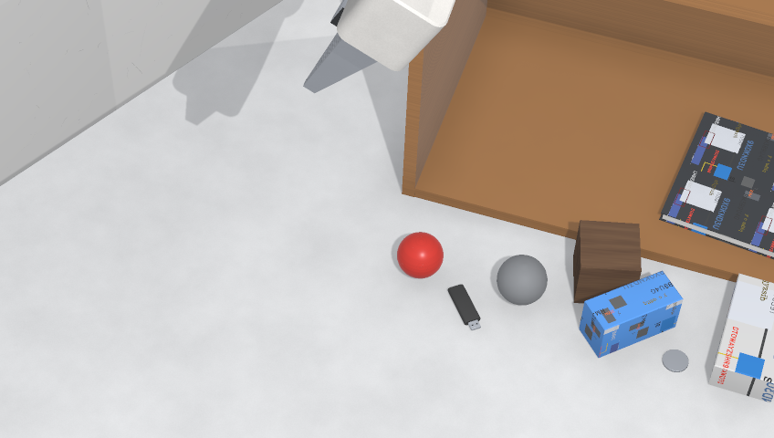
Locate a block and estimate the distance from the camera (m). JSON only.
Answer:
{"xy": [605, 257], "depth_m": 1.280}

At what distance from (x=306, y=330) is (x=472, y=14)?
1.050 ft

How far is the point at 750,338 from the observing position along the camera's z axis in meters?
1.260

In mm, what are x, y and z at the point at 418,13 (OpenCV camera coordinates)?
(15, -101, 821)

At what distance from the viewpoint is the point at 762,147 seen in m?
1.391

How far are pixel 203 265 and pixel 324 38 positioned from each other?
27.0 centimetres

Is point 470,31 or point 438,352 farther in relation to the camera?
point 470,31

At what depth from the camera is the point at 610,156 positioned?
1392mm

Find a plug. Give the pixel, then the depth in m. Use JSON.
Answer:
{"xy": [465, 306], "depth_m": 1.298}

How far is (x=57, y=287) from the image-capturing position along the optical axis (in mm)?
1305

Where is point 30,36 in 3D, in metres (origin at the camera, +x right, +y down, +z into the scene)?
(-0.292, -0.150, 1.366)

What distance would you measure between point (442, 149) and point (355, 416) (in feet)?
0.869

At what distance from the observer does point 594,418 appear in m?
1.243

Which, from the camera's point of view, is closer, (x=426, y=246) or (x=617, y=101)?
(x=426, y=246)

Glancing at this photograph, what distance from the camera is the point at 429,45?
125.6 centimetres

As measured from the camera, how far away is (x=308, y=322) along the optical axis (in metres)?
1.291

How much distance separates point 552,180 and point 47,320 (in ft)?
1.386

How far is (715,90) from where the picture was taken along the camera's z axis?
1.442m

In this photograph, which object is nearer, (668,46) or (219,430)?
(219,430)
